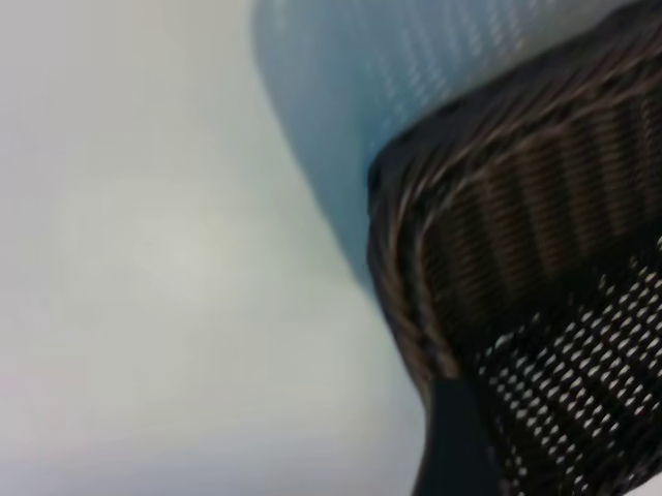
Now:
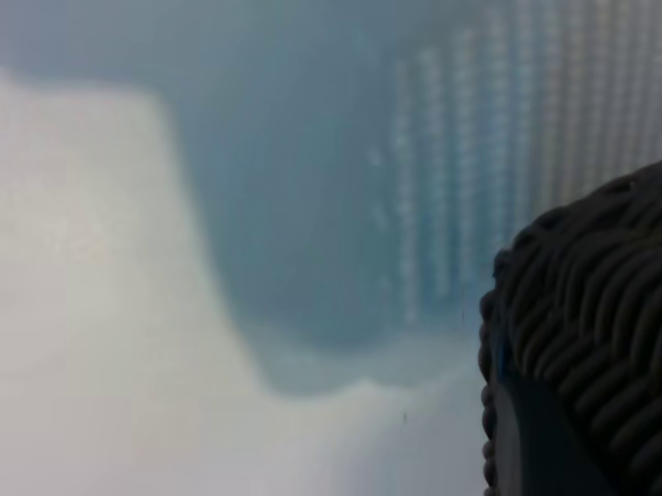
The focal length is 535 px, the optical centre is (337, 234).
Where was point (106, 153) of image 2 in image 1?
[240, 102]
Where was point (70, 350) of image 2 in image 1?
[212, 221]
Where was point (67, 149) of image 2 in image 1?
[221, 98]
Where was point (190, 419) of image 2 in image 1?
[277, 288]
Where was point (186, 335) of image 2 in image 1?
[277, 226]
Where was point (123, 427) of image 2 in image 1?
[236, 282]
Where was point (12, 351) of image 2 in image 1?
[182, 215]
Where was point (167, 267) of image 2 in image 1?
[268, 177]
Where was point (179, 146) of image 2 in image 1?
[279, 101]
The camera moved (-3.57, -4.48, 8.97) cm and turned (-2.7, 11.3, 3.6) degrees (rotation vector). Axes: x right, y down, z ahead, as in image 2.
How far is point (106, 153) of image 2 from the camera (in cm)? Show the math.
Match in image 1: (240, 102)
Lens distortion: small
Corrected for the turn = (240, 102) rotated by (2.7, -11.3, -3.6) degrees = (114, 76)
Disparity in y = 76 - 153 = -77 px
Pixels from centre = 76 - 234 = -158 px
Depth = (focal length * move down - pixels from centre * move ahead) / disparity = (535 * (-4.48) - (-158) * 8.97) / (-77) = (-2396.8 - (-1417.26)) / (-77) = -979.54 / (-77) = 12.7 cm
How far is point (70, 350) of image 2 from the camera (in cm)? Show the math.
Match in image 1: (212, 221)
Lens distortion: small
Corrected for the turn = (212, 221) rotated by (2.7, -11.3, -3.6) degrees = (92, 206)
Disparity in y = 206 - 350 = -144 px
Pixels from centre = 206 - 234 = -28 px
Depth = (focal length * move down - pixels from centre * move ahead) / disparity = (535 * (-4.48) - (-28) * 8.97) / (-144) = (-2396.8 - (-251.16)) / (-144) = -2145.64 / (-144) = 14.9 cm
